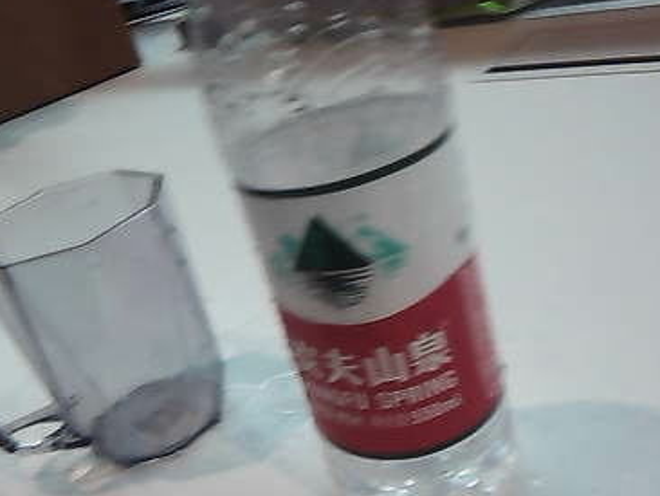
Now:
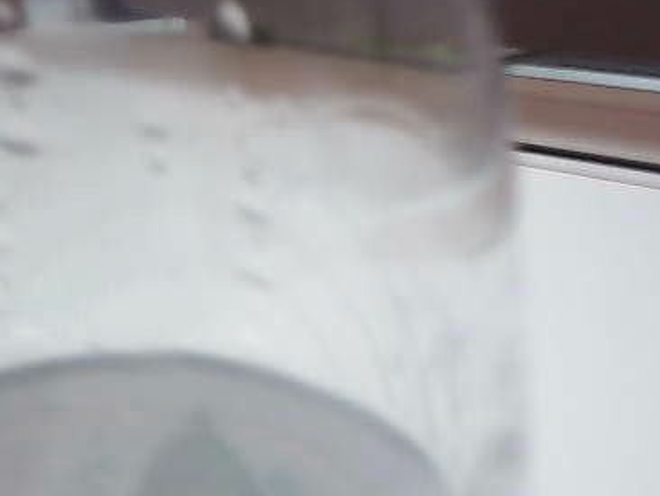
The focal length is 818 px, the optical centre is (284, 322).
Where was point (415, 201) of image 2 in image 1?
[459, 127]
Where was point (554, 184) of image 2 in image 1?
[559, 94]
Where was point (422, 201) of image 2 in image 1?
[464, 125]
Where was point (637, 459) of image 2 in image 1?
[612, 228]
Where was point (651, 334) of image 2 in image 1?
[625, 166]
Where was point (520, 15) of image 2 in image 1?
out of view
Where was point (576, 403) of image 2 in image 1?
[575, 211]
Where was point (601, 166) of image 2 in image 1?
[594, 75]
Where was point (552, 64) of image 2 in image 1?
[554, 10]
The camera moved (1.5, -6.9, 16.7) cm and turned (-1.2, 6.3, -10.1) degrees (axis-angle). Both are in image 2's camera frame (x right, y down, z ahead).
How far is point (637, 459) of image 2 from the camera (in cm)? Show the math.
In image 1: (612, 228)
Lens distortion: small
With the camera's turn undone = (612, 228) rotated by (1.2, -6.3, 10.1) degrees = (525, 264)
Parallax in y = 264 - 459 = -195 px
Pixels from centre = 264 - 322 = -58 px
Depth = (focal length * move down - pixels from centre * move ahead) / parallax = (818 * (-6.9) - (-58) * 16.7) / (-195) = (-5644.2 - (-968.6)) / (-195) = -4675.6 / (-195) = 24.0 cm
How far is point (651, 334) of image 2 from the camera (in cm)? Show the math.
In image 1: (625, 166)
Lens distortion: small
With the camera's turn undone = (625, 166) rotated by (1.2, -6.3, 10.1) degrees = (547, 207)
Parallax in y = 207 - 334 = -127 px
Pixels from centre = 207 - 322 = -115 px
Depth = (focal length * move down - pixels from centre * move ahead) / parallax = (818 * (-6.9) - (-115) * 16.7) / (-127) = (-5644.2 - (-1920.5)) / (-127) = -3723.7 / (-127) = 29.3 cm
